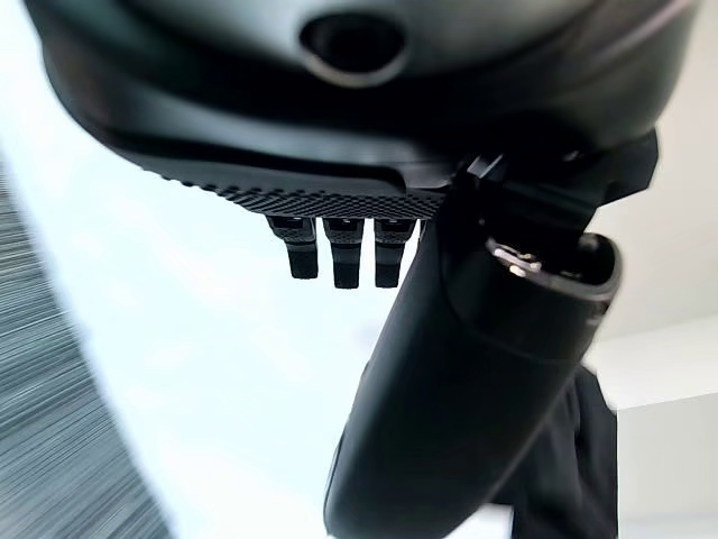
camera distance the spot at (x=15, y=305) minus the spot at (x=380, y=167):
516mm
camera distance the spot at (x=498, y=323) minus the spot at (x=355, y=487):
-32mm
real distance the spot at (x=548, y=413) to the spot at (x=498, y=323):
24mm
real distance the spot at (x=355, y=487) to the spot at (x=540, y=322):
70mm
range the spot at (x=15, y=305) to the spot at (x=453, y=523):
816mm
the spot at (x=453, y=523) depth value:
83mm
